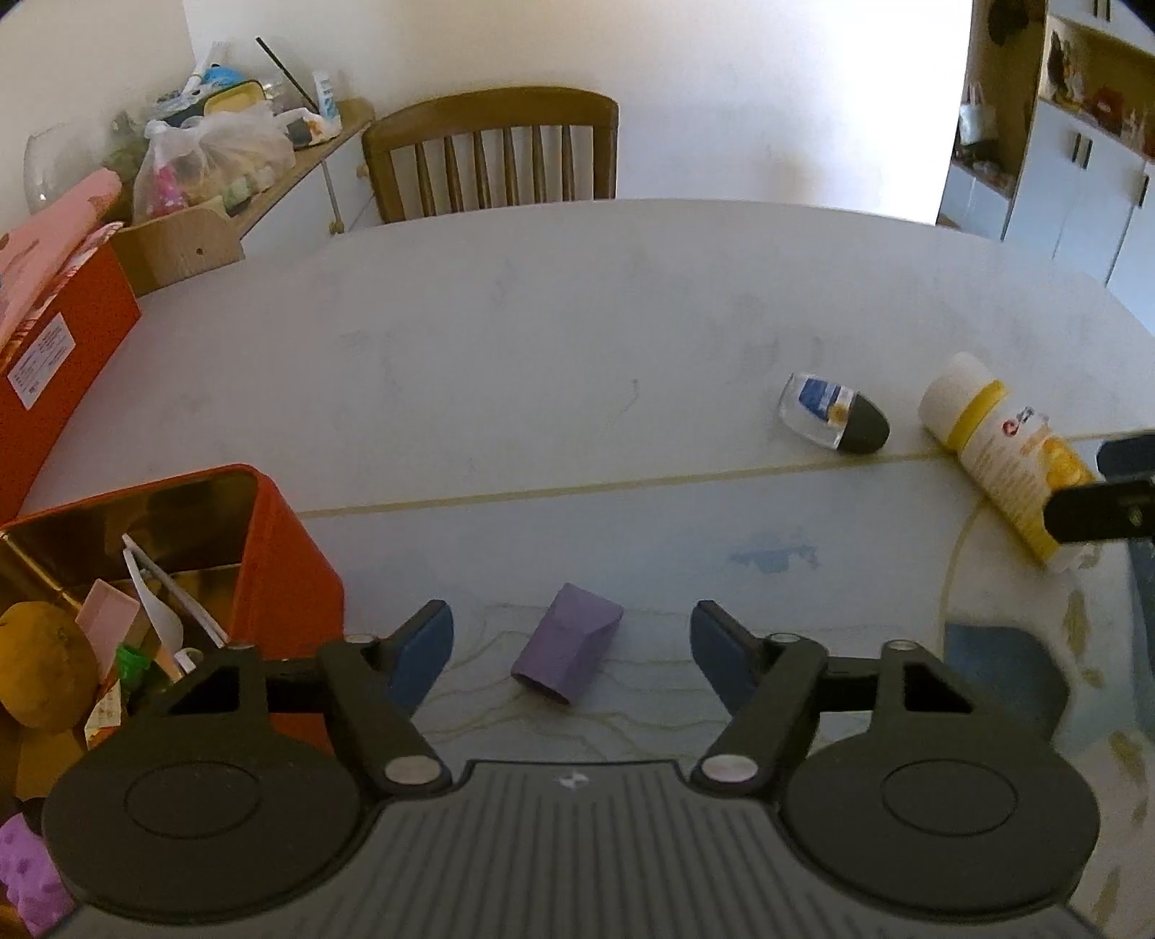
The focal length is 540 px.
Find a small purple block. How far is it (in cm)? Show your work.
Location: (559, 660)
Edges: (537, 627), (600, 659)
Apparent size = √((600 - 537)² + (659 - 627)²) = 71 px
True size ≈ 2.2 cm
Depth = focal length × true size / apparent size = 540 × 2.2 / 71 = 16.7 cm
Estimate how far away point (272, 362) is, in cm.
29.3
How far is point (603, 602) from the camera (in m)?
0.173
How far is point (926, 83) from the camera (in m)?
0.743
